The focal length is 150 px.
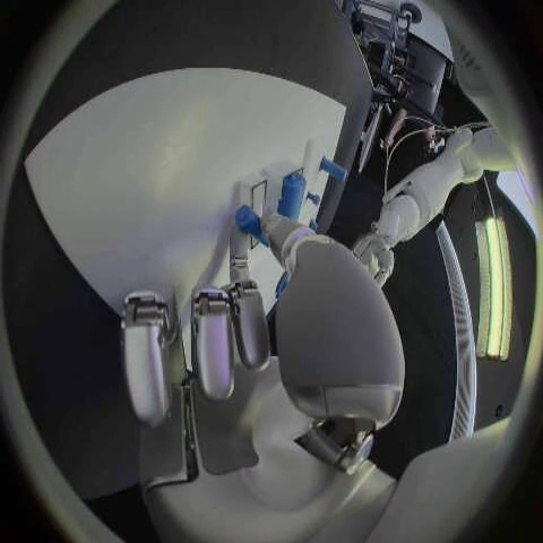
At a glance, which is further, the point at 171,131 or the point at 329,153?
the point at 329,153

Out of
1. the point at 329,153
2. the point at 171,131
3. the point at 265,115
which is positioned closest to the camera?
the point at 171,131

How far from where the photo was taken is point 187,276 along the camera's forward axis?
11.5cm

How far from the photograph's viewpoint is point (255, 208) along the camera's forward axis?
0.129 meters

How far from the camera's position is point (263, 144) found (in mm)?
114

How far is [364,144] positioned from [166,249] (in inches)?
70.59

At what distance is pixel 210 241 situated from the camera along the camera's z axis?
0.121 meters

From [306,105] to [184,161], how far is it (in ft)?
0.472

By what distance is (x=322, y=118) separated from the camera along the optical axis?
0.556 feet

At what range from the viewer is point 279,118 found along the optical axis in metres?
0.113

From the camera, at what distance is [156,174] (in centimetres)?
6.3

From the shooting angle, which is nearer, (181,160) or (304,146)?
(181,160)

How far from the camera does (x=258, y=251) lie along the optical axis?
19.8cm

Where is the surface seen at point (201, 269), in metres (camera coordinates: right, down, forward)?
(-0.058, 0.000, 0.127)

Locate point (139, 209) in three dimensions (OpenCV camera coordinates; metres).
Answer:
(-0.069, -0.026, 0.063)

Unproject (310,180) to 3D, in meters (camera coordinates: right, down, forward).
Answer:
(0.066, -0.113, 0.220)

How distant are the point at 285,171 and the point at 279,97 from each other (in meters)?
0.056

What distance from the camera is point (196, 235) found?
106mm

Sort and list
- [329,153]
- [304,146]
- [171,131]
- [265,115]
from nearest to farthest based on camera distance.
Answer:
1. [171,131]
2. [265,115]
3. [304,146]
4. [329,153]

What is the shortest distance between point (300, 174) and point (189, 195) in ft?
0.365

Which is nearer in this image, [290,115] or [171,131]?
[171,131]

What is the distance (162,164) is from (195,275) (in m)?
0.077

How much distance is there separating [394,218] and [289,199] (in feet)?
1.046
